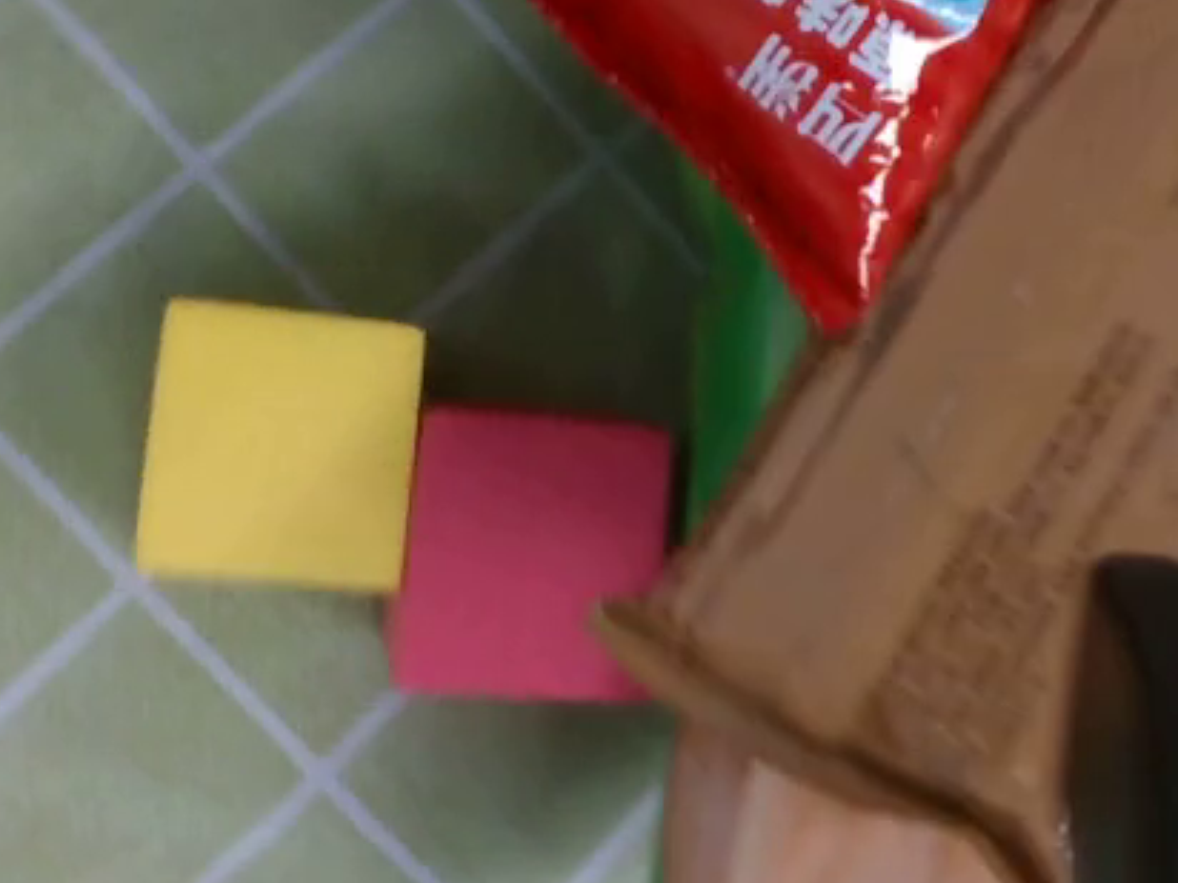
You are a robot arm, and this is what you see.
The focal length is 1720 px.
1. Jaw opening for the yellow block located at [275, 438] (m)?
Approximately 0.035 m
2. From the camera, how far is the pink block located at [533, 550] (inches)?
Approximately 9.3 in
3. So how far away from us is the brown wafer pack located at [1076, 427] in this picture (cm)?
Approximately 20.2 cm
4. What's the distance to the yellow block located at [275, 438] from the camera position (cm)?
Approximately 23.1 cm
